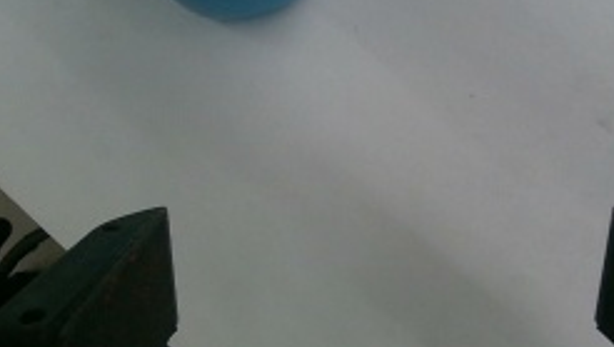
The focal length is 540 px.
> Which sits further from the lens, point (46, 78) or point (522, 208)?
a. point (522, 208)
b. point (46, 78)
b
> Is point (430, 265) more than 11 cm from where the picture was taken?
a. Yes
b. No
a
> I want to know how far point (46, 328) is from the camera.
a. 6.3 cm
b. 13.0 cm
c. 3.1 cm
a
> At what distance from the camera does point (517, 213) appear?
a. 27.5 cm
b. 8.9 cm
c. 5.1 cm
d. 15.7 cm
d
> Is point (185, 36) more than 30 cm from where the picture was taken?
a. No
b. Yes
a
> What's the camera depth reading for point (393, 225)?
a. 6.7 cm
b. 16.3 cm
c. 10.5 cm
b
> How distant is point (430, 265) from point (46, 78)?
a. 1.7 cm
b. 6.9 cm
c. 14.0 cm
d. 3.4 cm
c
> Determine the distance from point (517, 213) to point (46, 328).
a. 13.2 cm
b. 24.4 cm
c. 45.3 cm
a
